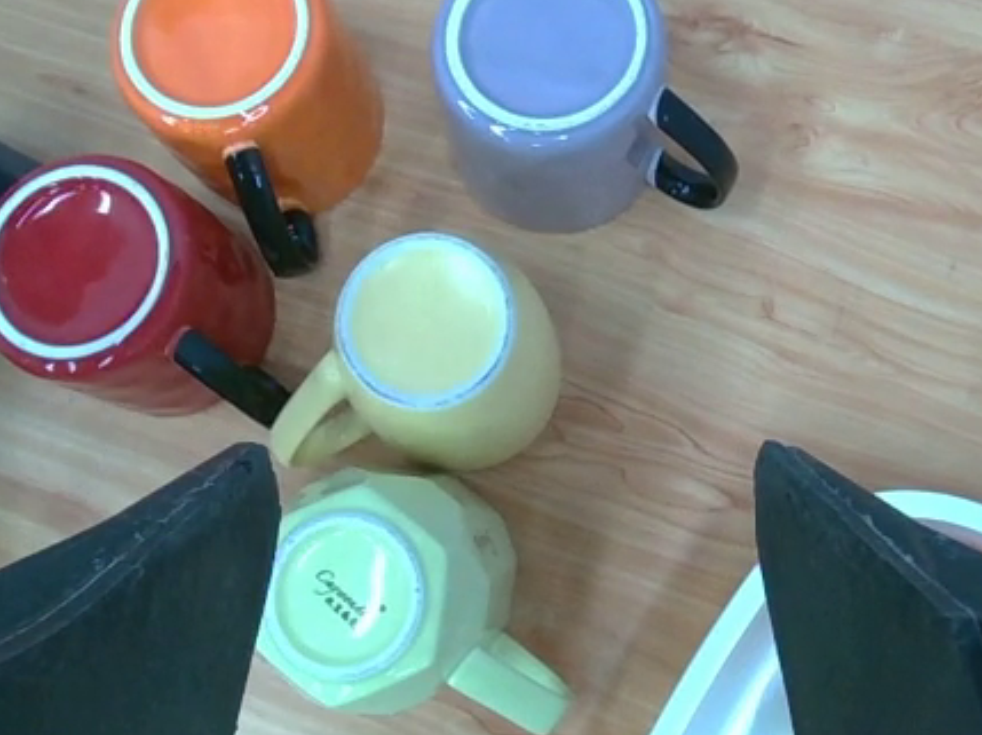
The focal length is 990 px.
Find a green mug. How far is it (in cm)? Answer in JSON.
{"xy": [387, 605], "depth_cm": 28.4}
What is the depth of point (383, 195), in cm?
42.5
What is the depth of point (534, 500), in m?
0.396
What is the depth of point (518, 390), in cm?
33.1
